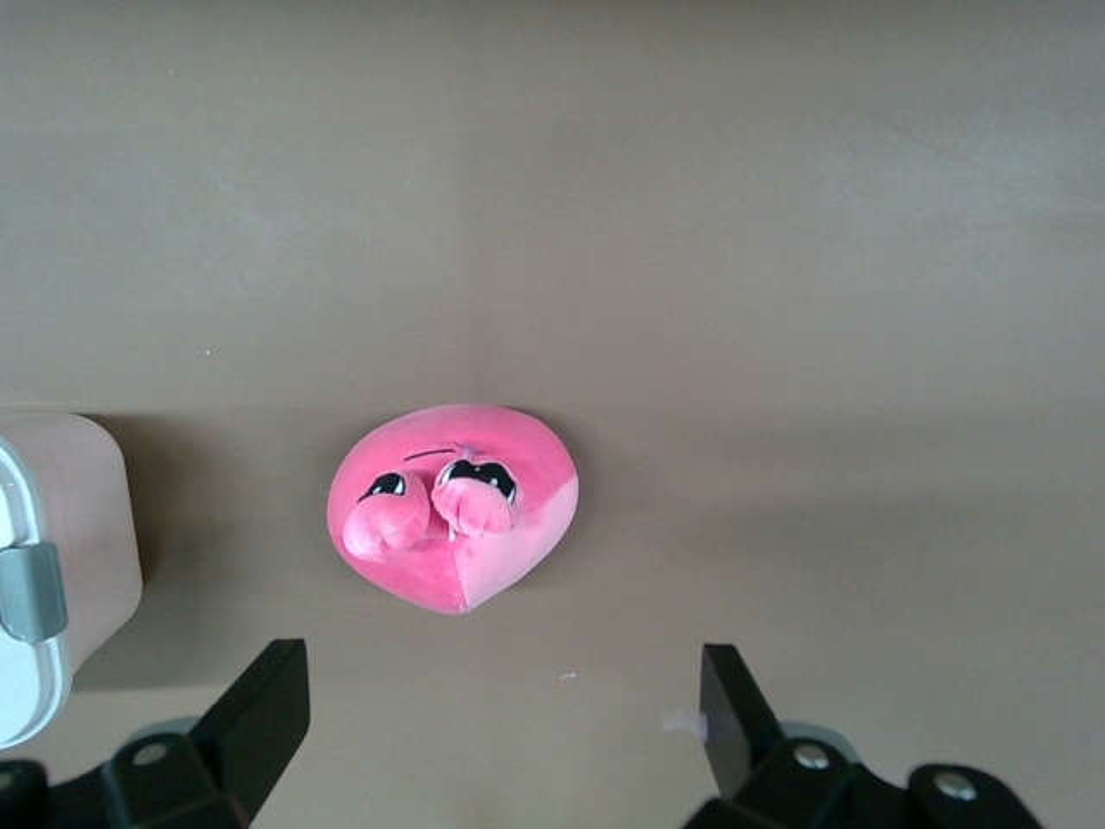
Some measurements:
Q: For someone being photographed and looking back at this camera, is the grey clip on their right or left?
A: right
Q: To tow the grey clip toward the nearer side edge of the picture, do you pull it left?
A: yes
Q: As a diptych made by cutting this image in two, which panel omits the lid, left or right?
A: right
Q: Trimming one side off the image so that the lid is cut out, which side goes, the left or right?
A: left
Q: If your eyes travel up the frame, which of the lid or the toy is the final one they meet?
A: the toy
